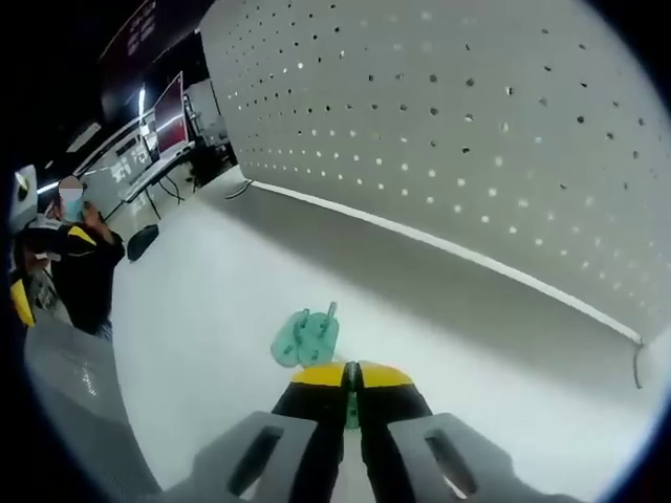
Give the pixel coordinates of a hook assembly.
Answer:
(351, 411)

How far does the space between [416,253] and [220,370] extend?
20.9 cm

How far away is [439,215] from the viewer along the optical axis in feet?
0.603

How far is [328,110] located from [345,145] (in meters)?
0.040

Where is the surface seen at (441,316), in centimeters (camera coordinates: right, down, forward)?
(7.2, 4.6, 15.8)

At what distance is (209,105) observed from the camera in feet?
11.316

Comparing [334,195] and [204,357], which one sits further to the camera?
[334,195]

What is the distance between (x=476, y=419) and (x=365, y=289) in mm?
138

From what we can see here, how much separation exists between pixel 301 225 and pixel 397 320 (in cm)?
16.3

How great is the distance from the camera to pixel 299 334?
157 mm

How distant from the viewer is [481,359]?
127 mm

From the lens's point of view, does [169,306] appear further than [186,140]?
No

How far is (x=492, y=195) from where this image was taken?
0.451 ft

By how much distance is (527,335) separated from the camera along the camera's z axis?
0.419 feet

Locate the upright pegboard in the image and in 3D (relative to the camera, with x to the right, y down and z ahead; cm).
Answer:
(472, 126), at (8.3, -8.9, 11.4)

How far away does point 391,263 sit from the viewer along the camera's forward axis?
7.98 inches

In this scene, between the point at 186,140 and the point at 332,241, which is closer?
the point at 332,241

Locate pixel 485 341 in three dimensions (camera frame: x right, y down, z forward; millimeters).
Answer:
(103, 63, 136)

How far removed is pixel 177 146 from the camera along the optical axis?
463 millimetres

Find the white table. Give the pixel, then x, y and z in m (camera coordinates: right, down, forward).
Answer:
[210, 314], at (-0.141, 0.058, 0.189)
